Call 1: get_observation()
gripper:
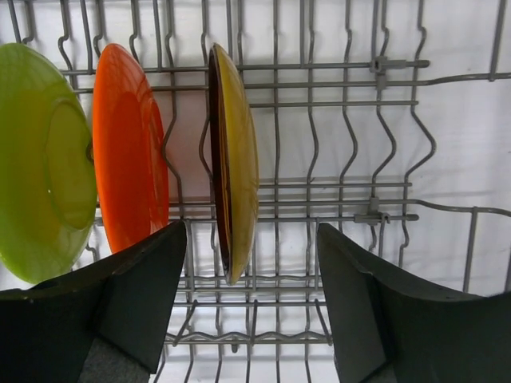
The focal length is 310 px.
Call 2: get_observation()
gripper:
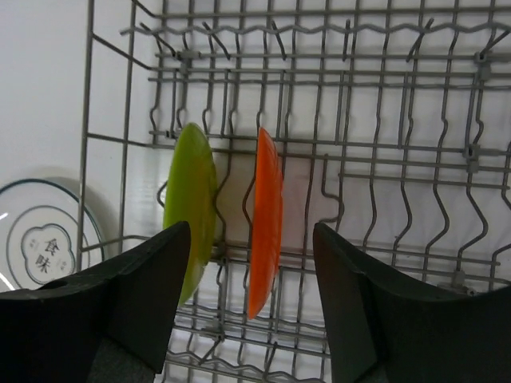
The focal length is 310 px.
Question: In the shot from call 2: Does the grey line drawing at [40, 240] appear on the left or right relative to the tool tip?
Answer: left

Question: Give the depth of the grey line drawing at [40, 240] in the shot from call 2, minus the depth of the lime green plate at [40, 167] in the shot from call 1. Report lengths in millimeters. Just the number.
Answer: 204

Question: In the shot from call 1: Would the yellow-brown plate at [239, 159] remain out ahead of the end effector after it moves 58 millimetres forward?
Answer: no

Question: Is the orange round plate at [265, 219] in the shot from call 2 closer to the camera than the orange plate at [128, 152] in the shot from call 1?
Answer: no

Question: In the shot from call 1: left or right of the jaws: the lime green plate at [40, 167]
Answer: left

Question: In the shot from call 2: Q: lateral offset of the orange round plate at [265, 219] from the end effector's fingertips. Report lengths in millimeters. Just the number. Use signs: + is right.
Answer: +7

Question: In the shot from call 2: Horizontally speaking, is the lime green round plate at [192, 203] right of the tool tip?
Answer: no

